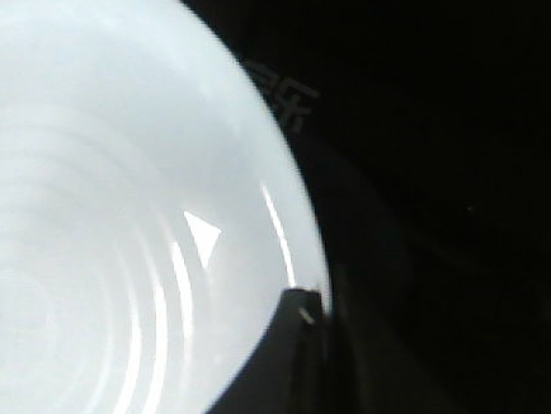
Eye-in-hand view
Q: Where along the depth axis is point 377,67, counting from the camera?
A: I'd say 19.2 cm.
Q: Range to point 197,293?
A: Around 13.6 cm.
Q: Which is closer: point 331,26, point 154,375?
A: Going with point 154,375.
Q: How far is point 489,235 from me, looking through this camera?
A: It's about 17.4 cm away.
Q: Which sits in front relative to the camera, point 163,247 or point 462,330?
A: Closer: point 163,247
